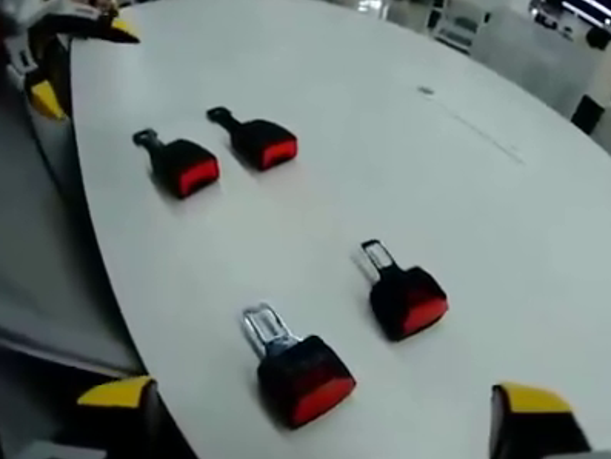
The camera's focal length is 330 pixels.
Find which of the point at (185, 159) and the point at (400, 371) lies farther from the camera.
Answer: the point at (185, 159)
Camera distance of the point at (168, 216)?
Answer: 285 mm
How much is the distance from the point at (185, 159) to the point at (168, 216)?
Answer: 57 mm
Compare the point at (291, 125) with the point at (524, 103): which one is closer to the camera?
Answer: the point at (291, 125)
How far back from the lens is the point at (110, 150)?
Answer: 347 mm
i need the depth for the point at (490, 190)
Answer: 380 mm
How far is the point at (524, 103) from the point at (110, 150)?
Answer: 950 mm
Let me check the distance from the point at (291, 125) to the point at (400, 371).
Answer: 323 mm
